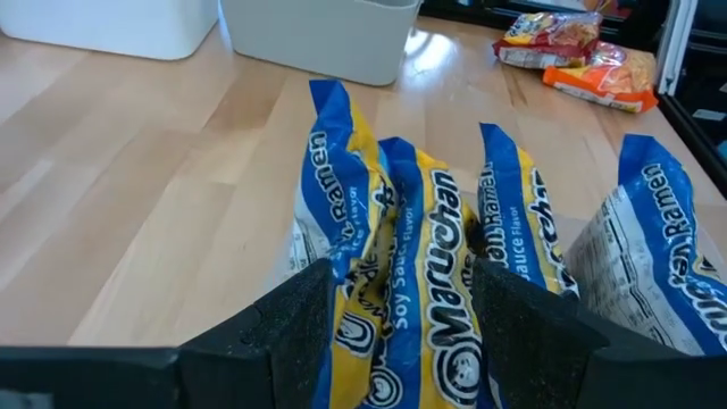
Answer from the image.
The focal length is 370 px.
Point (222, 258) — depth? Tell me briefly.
The camera's distance to point (222, 258) comes out to 0.230 m.
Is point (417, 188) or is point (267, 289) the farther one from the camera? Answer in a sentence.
Seen from the camera, of point (417, 188) and point (267, 289) the further one is point (267, 289).
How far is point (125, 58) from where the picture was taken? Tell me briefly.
Along the camera's viewing axis, point (125, 58) is 0.354 m out.
